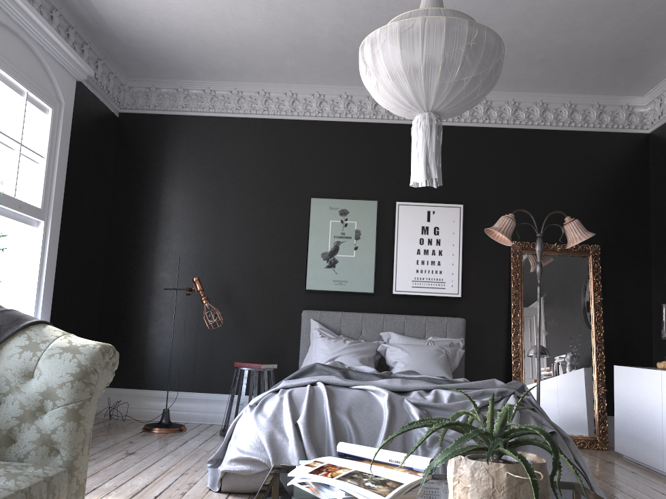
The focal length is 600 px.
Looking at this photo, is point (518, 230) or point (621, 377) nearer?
point (621, 377)

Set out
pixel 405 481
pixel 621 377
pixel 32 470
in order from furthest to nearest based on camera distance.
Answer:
pixel 621 377, pixel 32 470, pixel 405 481

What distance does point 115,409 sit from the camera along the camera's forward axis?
6620mm

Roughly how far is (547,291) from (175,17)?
4770 mm

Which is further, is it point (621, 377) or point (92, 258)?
point (92, 258)

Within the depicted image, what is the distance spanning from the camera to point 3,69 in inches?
181

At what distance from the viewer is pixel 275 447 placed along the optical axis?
12.3 ft

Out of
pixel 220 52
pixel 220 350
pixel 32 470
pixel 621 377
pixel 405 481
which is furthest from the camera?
pixel 220 350

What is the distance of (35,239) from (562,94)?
574 centimetres

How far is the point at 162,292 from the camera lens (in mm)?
6834

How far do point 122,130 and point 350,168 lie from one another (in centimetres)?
273

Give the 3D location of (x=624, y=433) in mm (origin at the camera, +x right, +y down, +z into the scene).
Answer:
(2798, 1769, 5798)

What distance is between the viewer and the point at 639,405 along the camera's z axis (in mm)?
5537

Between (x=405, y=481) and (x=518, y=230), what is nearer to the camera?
(x=405, y=481)

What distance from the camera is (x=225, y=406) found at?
6.62m

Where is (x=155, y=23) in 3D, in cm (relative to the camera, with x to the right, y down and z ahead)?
(-170, -216, 579)

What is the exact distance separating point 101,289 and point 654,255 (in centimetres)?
622

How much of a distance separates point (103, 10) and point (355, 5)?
7.69 ft

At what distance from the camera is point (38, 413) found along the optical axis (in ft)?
8.63

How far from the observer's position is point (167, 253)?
689 centimetres

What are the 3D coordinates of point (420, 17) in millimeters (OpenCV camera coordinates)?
(426, -1129, 2951)

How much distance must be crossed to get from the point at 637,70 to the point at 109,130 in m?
5.75

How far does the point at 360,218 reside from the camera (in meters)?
6.86
